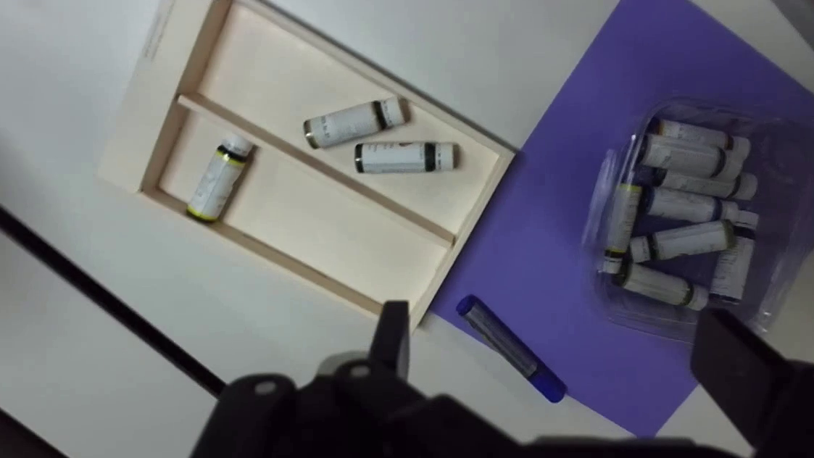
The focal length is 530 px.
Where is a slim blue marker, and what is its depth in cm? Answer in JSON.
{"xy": [509, 346], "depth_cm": 46.8}
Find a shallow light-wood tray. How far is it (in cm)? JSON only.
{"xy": [322, 232], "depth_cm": 45.8}
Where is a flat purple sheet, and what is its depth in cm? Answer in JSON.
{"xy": [543, 239], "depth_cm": 46.1}
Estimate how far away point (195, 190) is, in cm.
44.9
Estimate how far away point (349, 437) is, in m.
0.115
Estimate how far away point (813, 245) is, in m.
0.462
